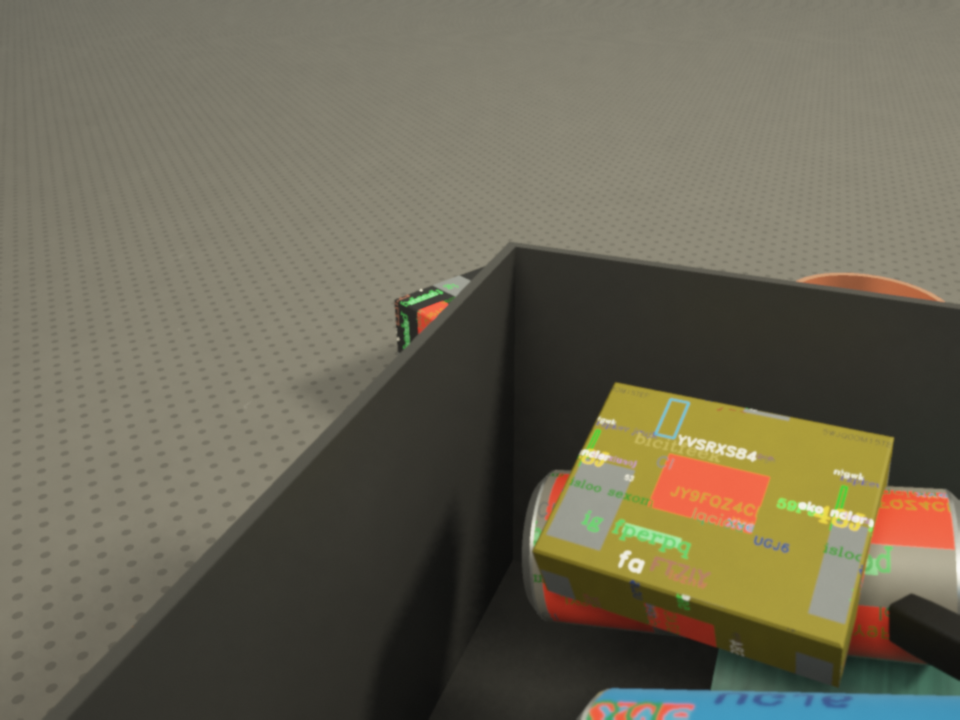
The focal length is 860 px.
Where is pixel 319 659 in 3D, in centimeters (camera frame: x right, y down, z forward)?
(-4.6, 8.6, 24.8)

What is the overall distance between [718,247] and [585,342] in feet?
1.546

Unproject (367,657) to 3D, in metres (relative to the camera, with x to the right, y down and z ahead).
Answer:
(-0.036, 0.096, 0.280)

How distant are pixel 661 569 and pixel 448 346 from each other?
0.103 meters

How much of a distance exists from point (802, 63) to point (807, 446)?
141.7 centimetres

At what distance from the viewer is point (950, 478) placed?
1.062 ft

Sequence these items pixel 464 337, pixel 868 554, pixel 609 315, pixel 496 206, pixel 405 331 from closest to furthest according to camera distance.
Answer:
1. pixel 868 554
2. pixel 464 337
3. pixel 609 315
4. pixel 405 331
5. pixel 496 206

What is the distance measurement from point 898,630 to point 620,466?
3.54 inches

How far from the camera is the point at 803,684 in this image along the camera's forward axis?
0.277 m

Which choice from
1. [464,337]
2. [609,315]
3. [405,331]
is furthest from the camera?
[405,331]

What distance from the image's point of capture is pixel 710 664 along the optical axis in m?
0.373

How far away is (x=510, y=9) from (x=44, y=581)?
194.9cm

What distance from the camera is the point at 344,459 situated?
0.788ft

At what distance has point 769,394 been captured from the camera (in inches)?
13.21

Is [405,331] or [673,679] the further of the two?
[405,331]

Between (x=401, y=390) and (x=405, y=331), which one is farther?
(x=405, y=331)

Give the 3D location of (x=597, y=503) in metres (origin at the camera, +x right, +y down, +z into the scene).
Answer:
(0.037, 0.045, 0.270)

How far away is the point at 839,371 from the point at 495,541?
0.166 m

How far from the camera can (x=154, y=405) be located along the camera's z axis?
564 mm

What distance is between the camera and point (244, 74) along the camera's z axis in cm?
147.0

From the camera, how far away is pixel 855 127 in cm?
113.1

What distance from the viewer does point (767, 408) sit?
0.339 metres
